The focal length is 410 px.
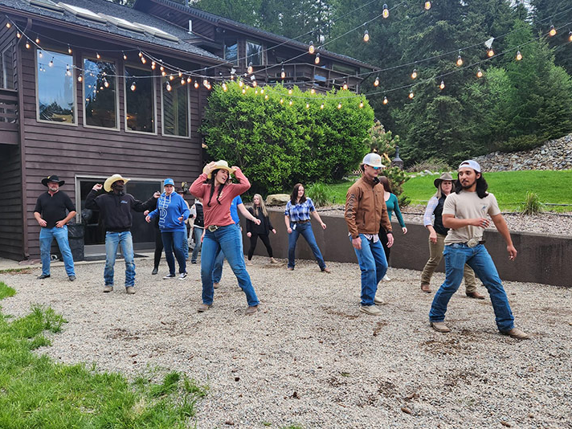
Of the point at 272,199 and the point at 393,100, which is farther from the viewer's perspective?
the point at 393,100

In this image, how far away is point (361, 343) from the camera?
393 cm

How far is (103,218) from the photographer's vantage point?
21.3ft

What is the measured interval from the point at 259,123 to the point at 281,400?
11.0m

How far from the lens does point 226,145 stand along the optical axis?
12.8 meters

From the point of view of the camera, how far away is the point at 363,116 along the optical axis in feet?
50.4

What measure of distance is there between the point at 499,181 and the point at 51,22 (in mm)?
13704

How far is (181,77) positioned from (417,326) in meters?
11.2

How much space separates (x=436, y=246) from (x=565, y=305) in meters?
1.72

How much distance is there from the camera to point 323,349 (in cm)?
378

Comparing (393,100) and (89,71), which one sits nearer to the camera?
(89,71)

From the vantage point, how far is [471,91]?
26.0m

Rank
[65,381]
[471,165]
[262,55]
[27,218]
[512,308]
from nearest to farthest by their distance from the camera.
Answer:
[65,381]
[471,165]
[512,308]
[27,218]
[262,55]

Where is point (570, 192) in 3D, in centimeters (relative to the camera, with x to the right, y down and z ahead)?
(723, -56, 1056)

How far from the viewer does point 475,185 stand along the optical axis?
163 inches

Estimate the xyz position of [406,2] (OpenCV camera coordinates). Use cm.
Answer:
(943, -1656, 3204)

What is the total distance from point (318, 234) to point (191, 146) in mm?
5786

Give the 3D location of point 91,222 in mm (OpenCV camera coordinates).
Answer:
(-5518, 216, 11341)

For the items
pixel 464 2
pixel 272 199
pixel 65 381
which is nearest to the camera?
pixel 65 381

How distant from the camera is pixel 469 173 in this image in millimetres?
4029

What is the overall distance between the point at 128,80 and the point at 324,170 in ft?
23.6

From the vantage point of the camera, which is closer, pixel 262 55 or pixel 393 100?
pixel 262 55

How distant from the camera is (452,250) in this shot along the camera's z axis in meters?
4.12
